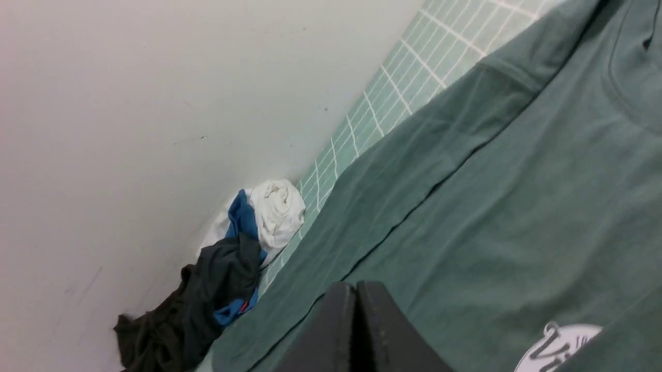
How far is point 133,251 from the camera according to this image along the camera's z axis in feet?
2.90

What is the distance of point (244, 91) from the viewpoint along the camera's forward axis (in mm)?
741

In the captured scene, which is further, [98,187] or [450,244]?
[98,187]

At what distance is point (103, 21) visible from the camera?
2.102 feet

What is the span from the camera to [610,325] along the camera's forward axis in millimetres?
229

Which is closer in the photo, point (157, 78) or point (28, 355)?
point (157, 78)

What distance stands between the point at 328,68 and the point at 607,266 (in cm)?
57.4

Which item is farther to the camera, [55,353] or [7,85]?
[55,353]

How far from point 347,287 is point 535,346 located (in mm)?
192

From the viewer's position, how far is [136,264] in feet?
2.96

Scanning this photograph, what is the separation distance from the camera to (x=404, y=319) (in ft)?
0.31

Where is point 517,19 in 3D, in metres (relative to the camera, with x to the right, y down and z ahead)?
(0.171, -0.170, 0.456)

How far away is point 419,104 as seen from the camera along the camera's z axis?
0.55 metres

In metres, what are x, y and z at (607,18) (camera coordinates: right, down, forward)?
(0.189, -0.125, 0.333)

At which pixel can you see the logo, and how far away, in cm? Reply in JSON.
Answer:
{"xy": [558, 346], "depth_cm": 24.7}

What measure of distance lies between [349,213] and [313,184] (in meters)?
0.23

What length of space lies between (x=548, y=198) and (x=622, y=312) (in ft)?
0.30

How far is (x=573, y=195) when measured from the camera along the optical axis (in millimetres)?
285
